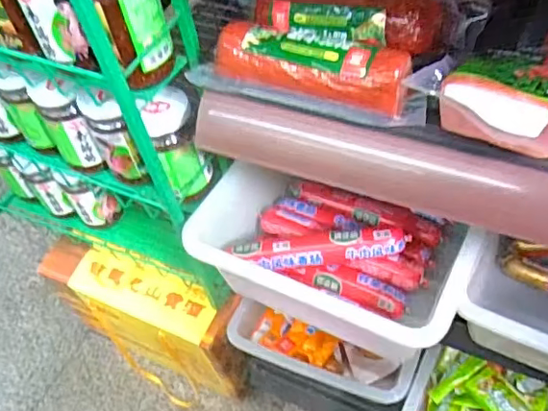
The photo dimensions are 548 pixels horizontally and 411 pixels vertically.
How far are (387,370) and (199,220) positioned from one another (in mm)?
356

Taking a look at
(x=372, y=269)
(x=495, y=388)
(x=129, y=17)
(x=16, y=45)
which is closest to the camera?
(x=129, y=17)

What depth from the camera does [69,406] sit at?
2.956 ft

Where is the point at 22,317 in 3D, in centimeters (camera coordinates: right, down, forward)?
(-46.0, 20.5, 101.9)

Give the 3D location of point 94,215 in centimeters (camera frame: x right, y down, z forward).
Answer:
(-24.5, 1.4, 76.1)

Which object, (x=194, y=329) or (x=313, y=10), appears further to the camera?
(x=194, y=329)

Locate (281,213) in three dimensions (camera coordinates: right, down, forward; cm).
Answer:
(0.8, 0.9, 60.0)

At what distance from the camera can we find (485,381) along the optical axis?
0.617 metres

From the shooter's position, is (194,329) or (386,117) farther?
(194,329)

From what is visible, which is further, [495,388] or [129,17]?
[495,388]

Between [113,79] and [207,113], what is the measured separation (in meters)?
0.085

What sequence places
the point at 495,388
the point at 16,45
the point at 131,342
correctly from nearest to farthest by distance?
1. the point at 16,45
2. the point at 495,388
3. the point at 131,342

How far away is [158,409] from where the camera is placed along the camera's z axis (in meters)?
0.887

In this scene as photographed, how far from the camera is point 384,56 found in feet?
1.238

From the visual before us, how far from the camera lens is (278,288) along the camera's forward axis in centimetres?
52.1

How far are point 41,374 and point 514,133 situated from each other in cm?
88.1

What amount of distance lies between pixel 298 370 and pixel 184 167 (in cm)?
31.6

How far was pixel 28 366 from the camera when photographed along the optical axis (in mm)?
957

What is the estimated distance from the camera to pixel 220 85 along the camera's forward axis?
0.433 meters

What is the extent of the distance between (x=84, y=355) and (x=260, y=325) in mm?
368

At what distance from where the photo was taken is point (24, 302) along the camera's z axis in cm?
103.9

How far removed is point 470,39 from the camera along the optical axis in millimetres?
412

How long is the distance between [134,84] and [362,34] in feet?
0.622
